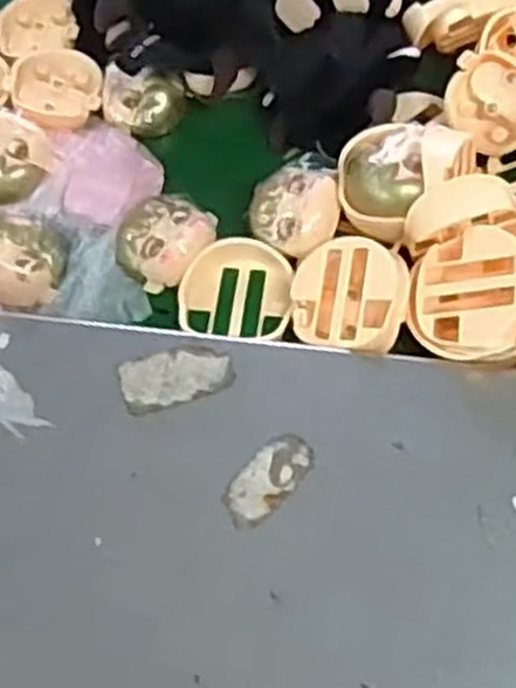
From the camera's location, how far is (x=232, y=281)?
0.440 m

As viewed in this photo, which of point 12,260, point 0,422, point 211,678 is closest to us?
point 211,678

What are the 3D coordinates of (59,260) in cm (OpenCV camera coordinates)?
(-9.9, -4.2, 44.3)

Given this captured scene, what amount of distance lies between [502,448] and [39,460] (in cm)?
19.3

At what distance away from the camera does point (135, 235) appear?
435 millimetres

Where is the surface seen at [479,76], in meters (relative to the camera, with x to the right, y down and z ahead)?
(0.109, -0.132, 0.424)

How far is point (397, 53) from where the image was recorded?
0.435 metres

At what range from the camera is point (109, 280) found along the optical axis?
43.5 centimetres

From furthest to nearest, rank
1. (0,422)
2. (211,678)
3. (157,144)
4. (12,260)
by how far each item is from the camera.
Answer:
(157,144), (12,260), (0,422), (211,678)

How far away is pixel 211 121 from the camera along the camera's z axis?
0.492 meters

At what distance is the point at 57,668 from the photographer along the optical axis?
345 millimetres

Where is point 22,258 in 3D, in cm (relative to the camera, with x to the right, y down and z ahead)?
(-11.3, -4.2, 43.0)

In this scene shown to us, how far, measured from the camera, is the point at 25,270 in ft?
1.404

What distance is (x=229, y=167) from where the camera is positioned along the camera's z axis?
1.636 feet

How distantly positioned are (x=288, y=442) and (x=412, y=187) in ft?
0.423

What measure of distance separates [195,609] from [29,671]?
0.065 meters

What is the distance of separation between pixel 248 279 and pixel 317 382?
3.17 inches

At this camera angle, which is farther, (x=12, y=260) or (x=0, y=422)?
(x=12, y=260)

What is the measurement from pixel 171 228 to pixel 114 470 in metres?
0.122

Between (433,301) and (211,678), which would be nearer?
(211,678)

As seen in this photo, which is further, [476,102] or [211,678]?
[476,102]

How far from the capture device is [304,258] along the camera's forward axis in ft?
1.384

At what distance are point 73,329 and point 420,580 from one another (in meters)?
0.184
